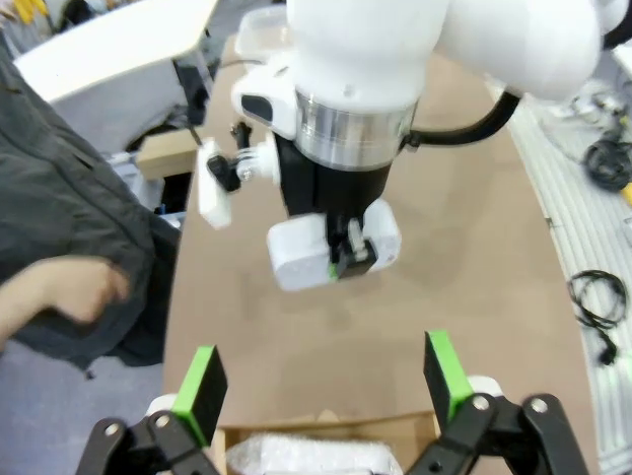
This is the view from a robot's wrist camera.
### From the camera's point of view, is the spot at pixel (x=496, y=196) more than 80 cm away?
no

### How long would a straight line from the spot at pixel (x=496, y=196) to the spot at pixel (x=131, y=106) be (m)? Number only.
2.475

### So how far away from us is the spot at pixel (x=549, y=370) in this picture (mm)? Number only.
408

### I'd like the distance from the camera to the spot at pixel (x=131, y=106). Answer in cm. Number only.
225.0

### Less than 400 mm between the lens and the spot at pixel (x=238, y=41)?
no

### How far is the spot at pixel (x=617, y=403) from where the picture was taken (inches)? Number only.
18.4

